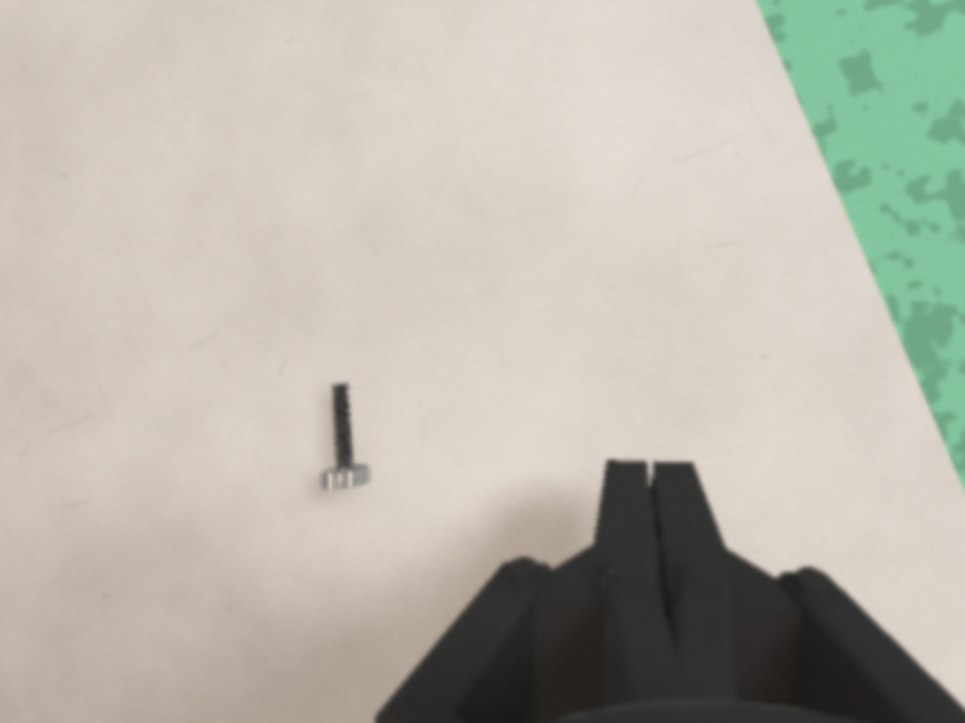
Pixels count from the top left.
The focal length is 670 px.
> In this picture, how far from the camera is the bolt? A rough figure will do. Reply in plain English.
I'd say 7 inches.
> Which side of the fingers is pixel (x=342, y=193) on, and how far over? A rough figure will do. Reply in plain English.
I'd say 3 inches left.
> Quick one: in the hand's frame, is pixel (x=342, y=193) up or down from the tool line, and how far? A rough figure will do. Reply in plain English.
It's 2 inches up.
